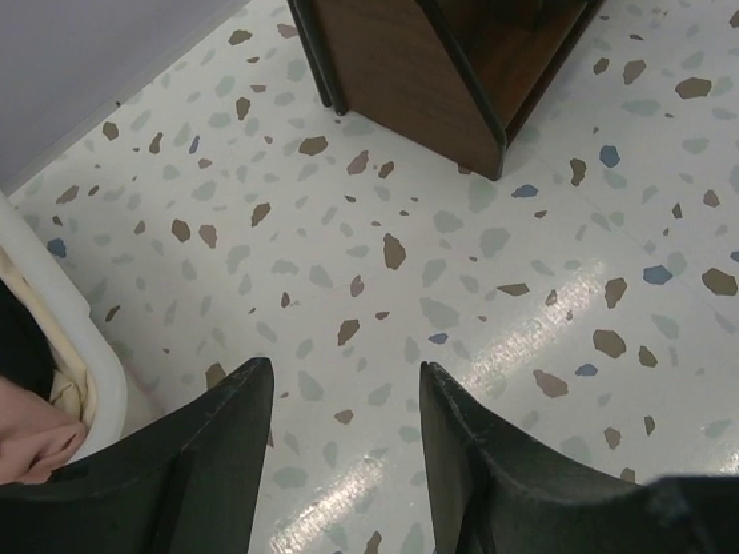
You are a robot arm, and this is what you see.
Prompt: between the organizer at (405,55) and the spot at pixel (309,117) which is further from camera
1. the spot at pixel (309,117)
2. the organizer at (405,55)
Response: 1

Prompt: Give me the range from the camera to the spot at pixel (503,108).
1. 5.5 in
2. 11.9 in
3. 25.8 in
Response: 2

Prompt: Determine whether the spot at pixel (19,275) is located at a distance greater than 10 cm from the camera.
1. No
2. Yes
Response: 2

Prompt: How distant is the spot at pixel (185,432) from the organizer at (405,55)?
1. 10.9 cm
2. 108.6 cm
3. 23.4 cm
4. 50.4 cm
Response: 3

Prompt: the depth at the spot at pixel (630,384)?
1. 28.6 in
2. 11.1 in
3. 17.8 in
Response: 2

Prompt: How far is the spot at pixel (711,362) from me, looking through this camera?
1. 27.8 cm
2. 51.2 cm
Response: 1

